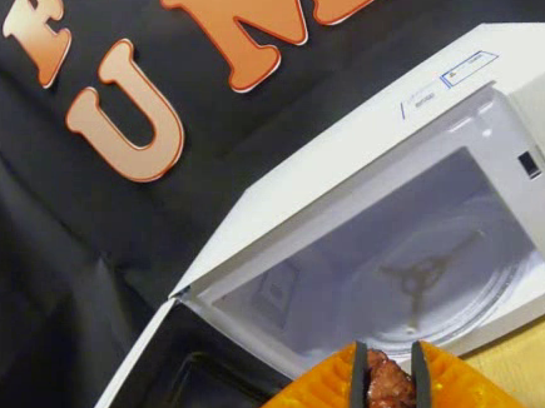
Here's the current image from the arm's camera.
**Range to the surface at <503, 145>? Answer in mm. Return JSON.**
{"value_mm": 222}

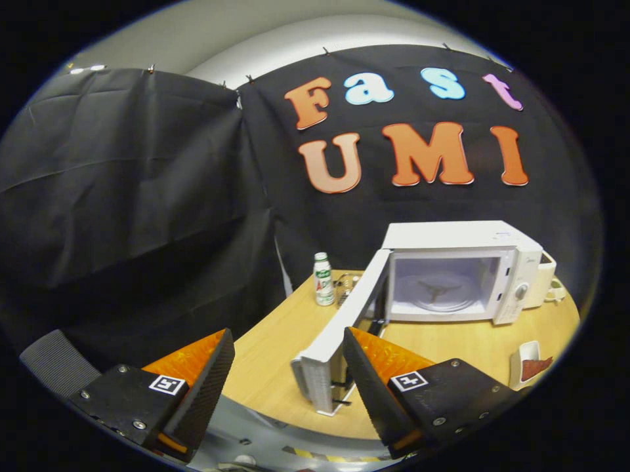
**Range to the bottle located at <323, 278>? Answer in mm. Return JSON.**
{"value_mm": 638}

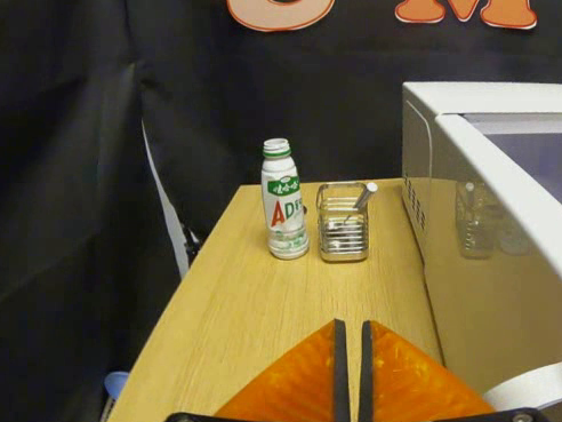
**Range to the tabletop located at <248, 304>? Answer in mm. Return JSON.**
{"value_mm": 468}

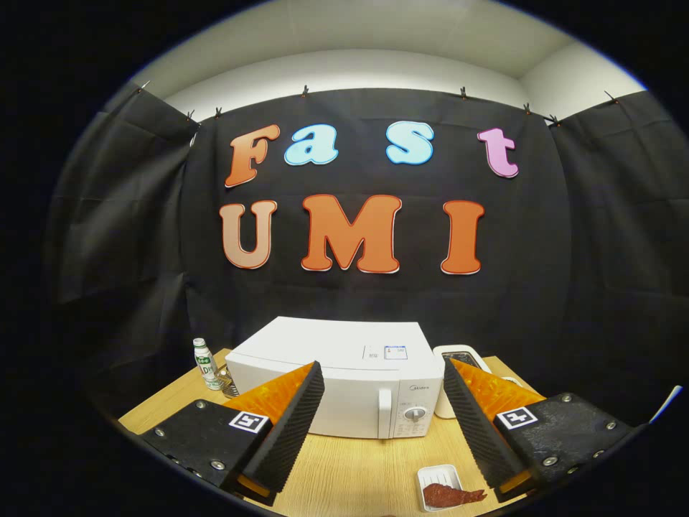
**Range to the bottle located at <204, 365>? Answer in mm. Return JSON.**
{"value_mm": 506}

